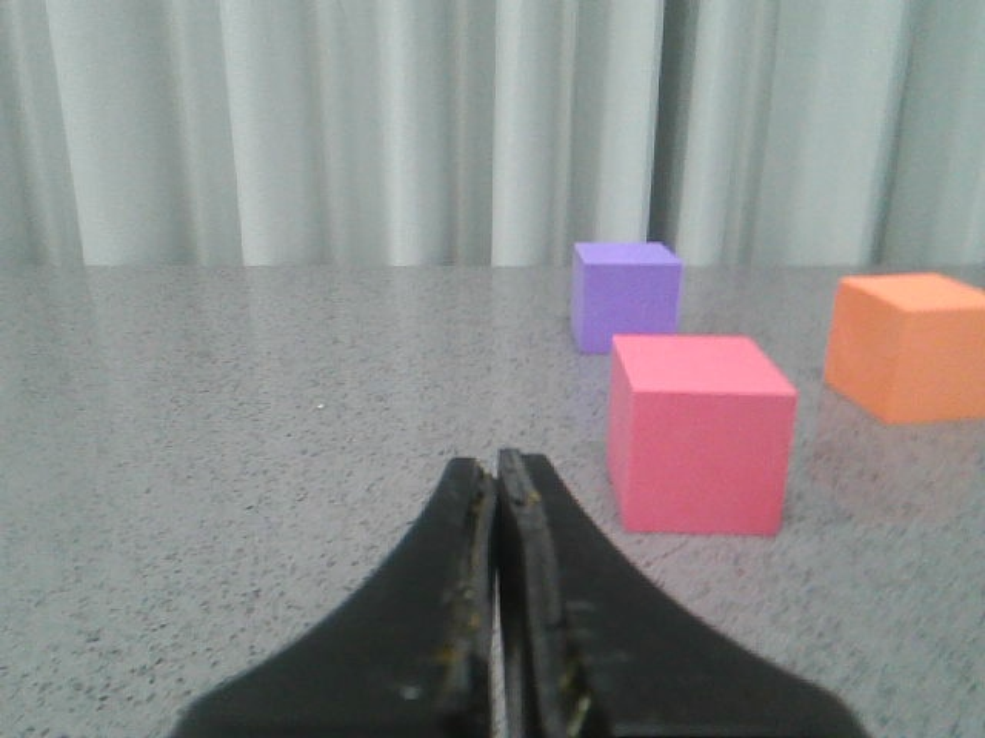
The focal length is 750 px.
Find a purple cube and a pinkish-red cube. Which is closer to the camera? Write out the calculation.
Purple cube: pixel (624, 283), depth: about 47.2 cm
Pinkish-red cube: pixel (702, 408), depth: about 28.1 cm
Compare the depths: 28.1 < 47.2
Closer to the camera: pinkish-red cube
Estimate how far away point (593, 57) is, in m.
0.677
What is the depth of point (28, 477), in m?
0.337
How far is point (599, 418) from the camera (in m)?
0.396
